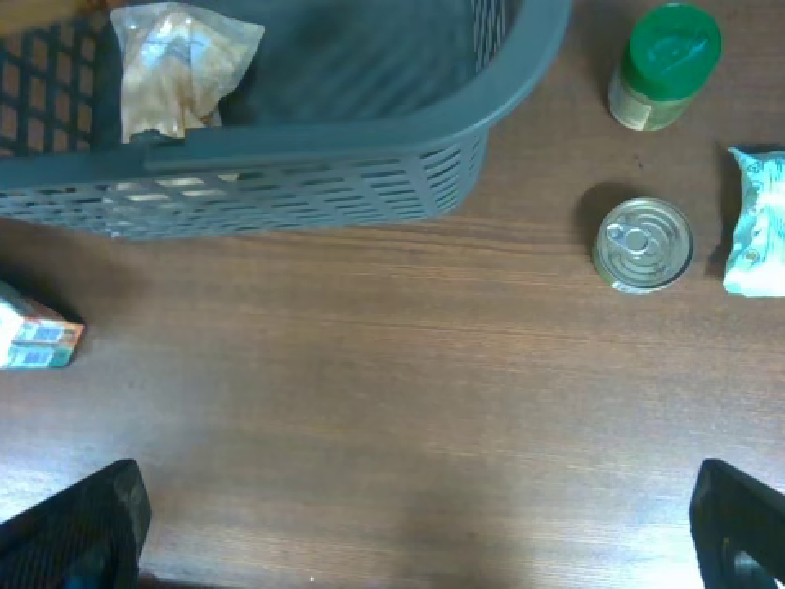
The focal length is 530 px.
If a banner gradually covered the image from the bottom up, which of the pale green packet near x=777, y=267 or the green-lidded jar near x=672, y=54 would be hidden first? The pale green packet.
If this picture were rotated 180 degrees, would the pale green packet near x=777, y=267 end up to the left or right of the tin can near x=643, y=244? Left.
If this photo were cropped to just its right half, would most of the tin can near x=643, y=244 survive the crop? Yes.
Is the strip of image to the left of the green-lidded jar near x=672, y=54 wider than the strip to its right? Yes.
